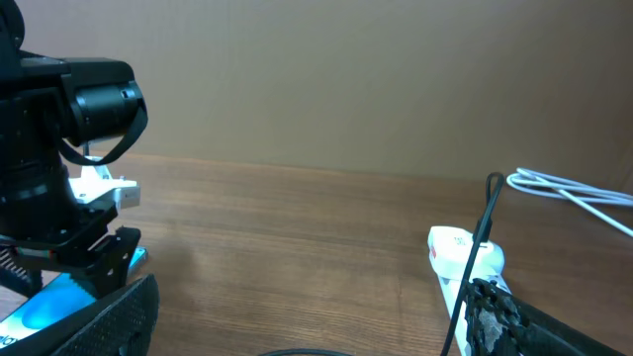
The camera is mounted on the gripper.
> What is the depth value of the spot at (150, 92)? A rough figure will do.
around 24 in
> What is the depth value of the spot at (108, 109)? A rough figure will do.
around 11 in
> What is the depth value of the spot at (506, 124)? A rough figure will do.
around 22 in
